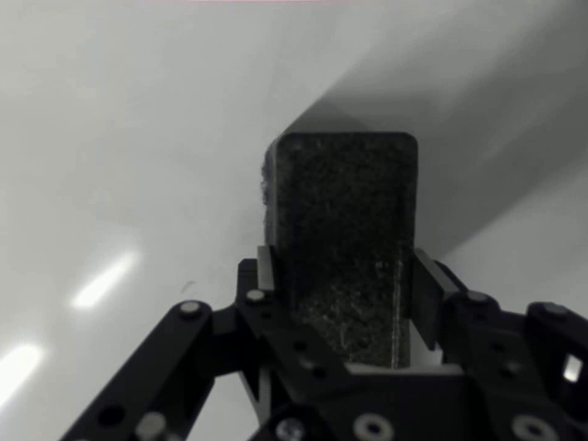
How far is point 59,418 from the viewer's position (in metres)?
0.190

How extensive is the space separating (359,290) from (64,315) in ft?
0.414

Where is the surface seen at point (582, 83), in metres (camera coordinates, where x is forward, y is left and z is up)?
(0.185, -0.118, 0.057)

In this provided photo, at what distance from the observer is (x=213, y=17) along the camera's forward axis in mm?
160

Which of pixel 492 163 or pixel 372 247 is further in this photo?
pixel 492 163

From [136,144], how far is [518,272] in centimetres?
17.5

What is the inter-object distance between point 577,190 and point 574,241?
0.91 inches

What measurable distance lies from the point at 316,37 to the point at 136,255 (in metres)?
0.115

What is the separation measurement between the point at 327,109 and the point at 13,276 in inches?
5.82

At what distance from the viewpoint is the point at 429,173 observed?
18.3 centimetres

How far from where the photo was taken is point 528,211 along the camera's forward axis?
19.3 centimetres

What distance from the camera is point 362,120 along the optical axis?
0.175 m

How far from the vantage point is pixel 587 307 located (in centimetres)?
20.7

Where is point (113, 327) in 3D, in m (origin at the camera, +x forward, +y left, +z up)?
(0.180, 0.081, -0.048)

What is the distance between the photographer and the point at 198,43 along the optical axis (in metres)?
0.161

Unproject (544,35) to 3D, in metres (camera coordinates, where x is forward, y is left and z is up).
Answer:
(0.181, -0.101, 0.075)

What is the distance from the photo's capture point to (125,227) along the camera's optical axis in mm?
169

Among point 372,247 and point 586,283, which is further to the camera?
point 586,283

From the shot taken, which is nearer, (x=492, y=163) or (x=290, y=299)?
(x=290, y=299)

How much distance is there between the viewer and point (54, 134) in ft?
0.520

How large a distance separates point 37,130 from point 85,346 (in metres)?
0.096
